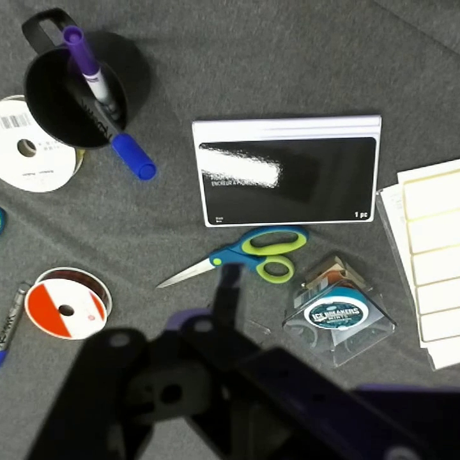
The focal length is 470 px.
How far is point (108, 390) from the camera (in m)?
0.09
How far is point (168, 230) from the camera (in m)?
0.56
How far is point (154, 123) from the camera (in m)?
0.49
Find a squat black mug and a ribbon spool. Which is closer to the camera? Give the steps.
Squat black mug: pixel (61, 115), depth: about 40.1 cm
Ribbon spool: pixel (69, 302), depth: about 60.2 cm
Depths: 40.1 < 60.2
Answer: squat black mug
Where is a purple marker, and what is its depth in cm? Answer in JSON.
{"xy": [72, 32], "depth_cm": 31.7}
